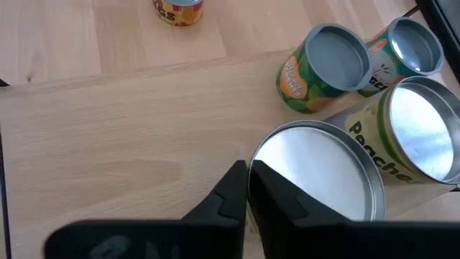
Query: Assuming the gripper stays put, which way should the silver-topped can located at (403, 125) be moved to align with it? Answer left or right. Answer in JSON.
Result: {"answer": "left"}
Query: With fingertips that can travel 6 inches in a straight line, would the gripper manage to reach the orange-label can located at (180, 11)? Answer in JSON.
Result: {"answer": false}
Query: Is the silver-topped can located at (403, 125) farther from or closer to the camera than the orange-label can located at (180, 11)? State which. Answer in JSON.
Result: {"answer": "closer"}
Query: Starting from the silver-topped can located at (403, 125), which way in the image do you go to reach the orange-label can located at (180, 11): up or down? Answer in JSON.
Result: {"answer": "up"}
